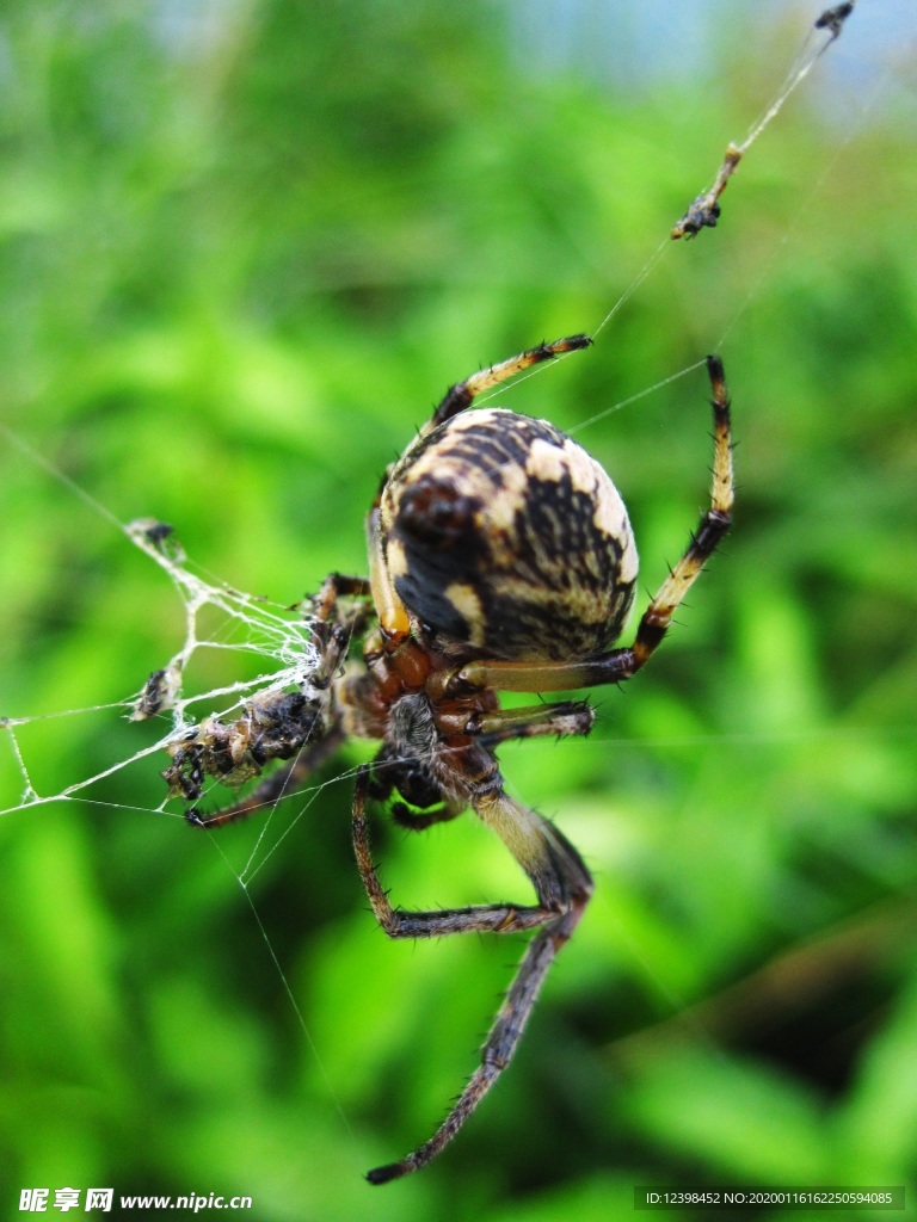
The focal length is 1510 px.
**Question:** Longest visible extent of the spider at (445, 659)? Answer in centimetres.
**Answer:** 3.3 cm.

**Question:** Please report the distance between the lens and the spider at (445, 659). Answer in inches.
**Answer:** 2.4 in.

